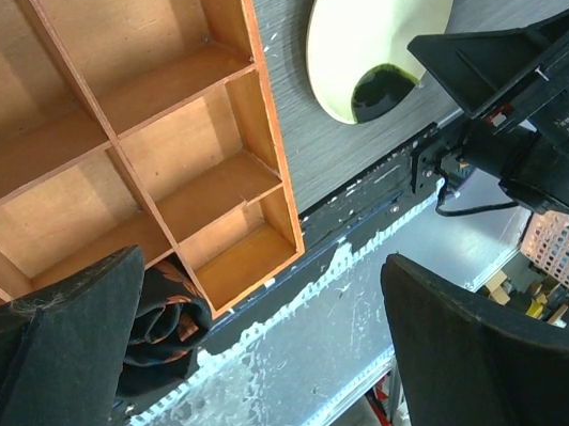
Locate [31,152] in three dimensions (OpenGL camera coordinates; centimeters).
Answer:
(-12.0, 2.9, -19.2)

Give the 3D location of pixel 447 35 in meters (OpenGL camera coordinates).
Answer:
(0.120, 0.131, -0.310)

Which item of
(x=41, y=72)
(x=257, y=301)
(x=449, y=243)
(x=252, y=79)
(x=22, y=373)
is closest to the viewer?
(x=22, y=373)

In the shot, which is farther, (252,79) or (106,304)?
(252,79)

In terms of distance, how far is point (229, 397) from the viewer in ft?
1.628

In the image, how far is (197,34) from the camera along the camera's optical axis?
9.27 inches

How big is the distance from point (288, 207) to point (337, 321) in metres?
0.319

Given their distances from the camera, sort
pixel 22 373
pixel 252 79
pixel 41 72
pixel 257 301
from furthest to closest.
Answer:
pixel 257 301 > pixel 252 79 > pixel 41 72 > pixel 22 373

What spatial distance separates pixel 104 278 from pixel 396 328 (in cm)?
8.9

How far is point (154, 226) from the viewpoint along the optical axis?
0.262 metres

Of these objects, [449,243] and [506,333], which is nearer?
[506,333]

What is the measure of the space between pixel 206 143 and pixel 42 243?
11.9 centimetres

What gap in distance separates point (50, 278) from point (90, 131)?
0.354ft

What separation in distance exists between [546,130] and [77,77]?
12.52 inches

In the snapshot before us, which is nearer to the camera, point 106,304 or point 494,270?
point 106,304

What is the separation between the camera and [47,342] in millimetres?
83

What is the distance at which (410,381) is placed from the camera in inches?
4.79

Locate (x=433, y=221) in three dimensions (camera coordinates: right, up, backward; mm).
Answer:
(209, -12, -595)

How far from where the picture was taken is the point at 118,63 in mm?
215

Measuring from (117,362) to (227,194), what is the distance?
0.163m

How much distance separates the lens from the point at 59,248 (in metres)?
0.252

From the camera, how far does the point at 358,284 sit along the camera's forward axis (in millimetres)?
552

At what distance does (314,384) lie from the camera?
2.127 ft
